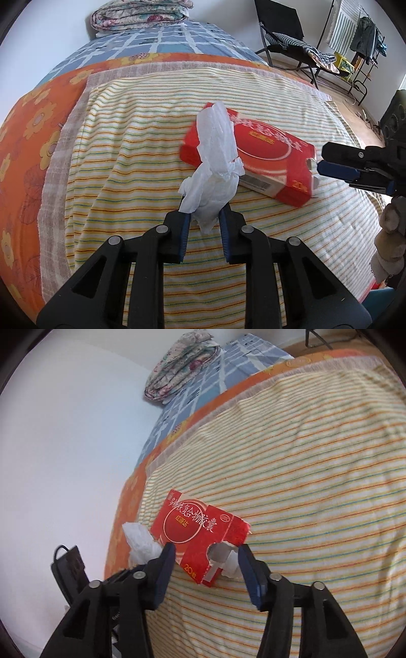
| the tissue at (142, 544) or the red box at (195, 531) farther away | the tissue |
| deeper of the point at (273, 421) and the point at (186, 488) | the point at (186, 488) |
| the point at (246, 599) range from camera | 0.12 metres |
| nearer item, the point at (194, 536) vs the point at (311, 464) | the point at (311, 464) |
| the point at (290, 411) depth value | 0.14 metres |
